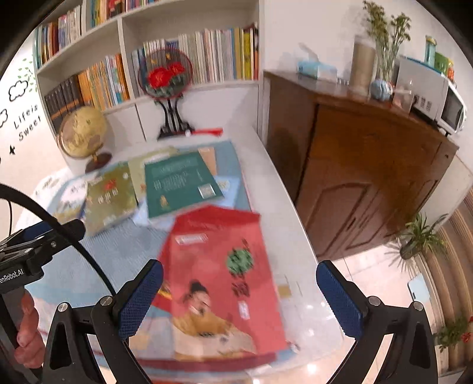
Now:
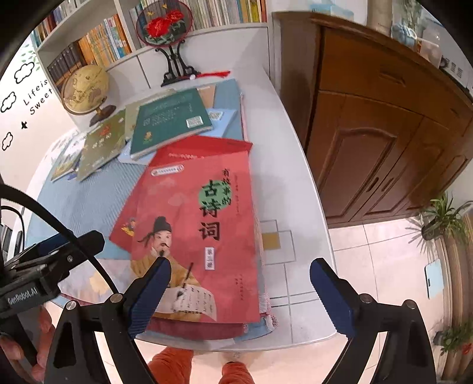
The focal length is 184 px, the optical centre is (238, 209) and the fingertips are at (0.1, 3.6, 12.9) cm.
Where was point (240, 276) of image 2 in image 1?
[268, 320]
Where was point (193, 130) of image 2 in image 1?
[207, 200]
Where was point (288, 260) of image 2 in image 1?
[298, 302]
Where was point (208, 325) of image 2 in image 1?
[249, 358]
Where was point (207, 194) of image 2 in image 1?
[232, 260]
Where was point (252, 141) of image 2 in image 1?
[258, 210]
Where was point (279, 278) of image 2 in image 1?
[294, 316]
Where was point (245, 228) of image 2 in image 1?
[267, 285]
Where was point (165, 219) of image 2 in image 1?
[200, 282]
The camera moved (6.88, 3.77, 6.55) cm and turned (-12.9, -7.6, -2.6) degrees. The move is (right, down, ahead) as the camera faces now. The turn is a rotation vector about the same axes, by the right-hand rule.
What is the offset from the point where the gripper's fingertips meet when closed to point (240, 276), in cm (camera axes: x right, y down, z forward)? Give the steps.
Match in image 1: (268, 320)
Lens distortion: too large to triangulate
Estimated depth ≈ 18.9 cm
Right of the camera ≈ 0.2 cm
Down from the camera ≈ 7.3 cm
From the fingertips = (right, down, depth) - fingertips = (0.2, 7.3, 18.9) - (0.1, 3.6, 12.9) = (0.1, 3.7, 6.0) cm
Between the fingers? no
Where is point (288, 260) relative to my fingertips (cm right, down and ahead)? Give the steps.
Match in image 1: (298, 302)
Lens distortion: too large to triangulate
Estimated depth ≈ 20.8 cm
Right of the camera ≈ 5.9 cm
Down from the camera ≈ 6.1 cm
From the fingertips = (right, down, depth) - fingertips = (5.9, 6.1, 20.8) - (0.1, 3.6, 12.9) = (5.8, 2.5, 7.9) cm
Between the fingers? no
